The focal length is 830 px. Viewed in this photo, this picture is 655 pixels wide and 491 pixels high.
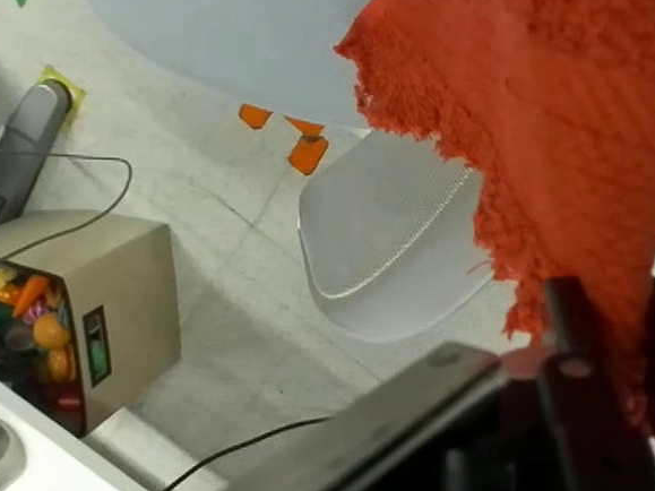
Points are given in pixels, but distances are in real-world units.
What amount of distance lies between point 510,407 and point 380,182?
1.368 ft

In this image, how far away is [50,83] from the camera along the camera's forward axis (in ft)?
4.990

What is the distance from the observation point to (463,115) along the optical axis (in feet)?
0.621

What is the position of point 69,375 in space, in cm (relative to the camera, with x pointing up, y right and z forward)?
(-20.4, -39.6, 139.1)

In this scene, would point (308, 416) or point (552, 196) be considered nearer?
point (552, 196)

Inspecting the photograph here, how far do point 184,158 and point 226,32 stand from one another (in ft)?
2.102

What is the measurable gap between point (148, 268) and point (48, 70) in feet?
1.260

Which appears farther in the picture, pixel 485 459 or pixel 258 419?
pixel 258 419

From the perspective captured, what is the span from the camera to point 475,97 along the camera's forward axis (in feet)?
0.598

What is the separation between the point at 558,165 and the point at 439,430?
64 mm

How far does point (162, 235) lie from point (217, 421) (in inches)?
15.11

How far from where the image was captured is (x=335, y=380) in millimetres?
1530

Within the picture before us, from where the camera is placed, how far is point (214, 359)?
1.608 m

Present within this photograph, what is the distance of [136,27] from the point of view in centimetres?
91.3

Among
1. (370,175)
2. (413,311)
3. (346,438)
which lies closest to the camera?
(346,438)

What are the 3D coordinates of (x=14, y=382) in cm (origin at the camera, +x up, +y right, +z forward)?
(-22.5, -50.1, 146.4)

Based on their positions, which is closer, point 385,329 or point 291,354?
point 385,329

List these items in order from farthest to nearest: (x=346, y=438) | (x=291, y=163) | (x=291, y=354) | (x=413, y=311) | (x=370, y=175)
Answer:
(x=291, y=354) > (x=291, y=163) > (x=370, y=175) > (x=413, y=311) > (x=346, y=438)

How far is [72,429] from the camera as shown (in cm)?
139.8

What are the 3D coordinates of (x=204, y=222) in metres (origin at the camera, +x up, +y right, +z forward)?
(0.041, -0.211, 1.520)

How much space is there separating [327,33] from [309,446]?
77.0cm

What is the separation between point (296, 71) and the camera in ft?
2.817

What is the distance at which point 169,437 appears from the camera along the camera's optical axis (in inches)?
67.06
